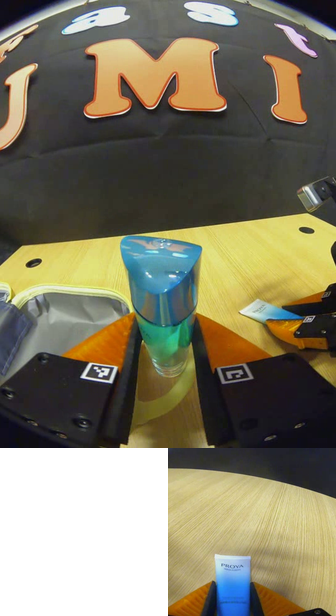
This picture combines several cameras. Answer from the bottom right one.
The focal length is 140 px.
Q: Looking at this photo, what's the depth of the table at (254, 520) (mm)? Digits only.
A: 263
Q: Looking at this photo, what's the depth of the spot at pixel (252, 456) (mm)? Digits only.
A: 377
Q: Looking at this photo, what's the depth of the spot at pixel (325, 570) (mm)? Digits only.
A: 187
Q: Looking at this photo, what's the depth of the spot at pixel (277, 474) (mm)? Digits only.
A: 409
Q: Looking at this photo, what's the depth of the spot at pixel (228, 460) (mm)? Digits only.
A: 419
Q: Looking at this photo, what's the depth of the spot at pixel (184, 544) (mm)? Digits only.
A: 199
